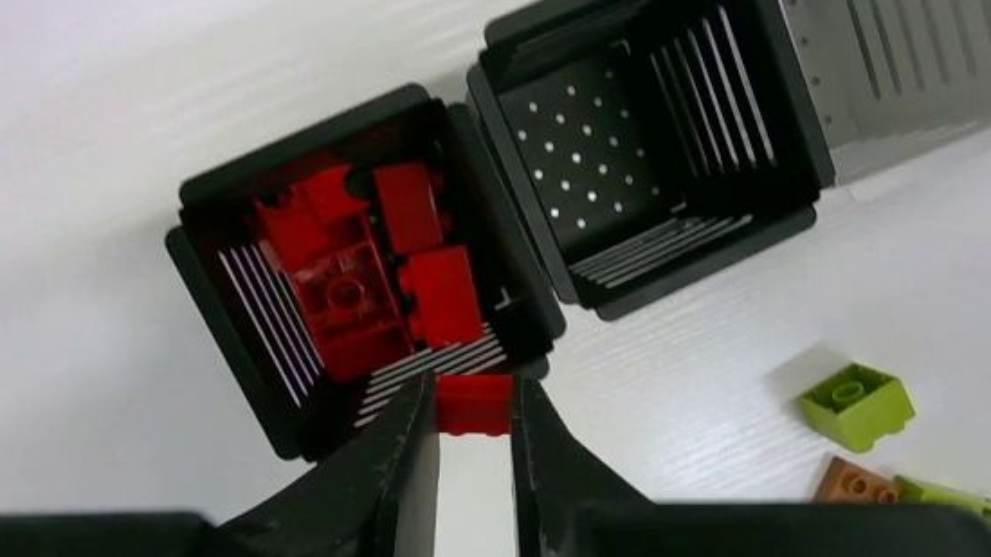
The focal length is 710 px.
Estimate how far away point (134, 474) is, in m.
0.29
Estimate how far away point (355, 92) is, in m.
0.28
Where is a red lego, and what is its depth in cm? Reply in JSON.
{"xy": [474, 413], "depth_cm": 14.4}
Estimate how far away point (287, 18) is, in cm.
27.5
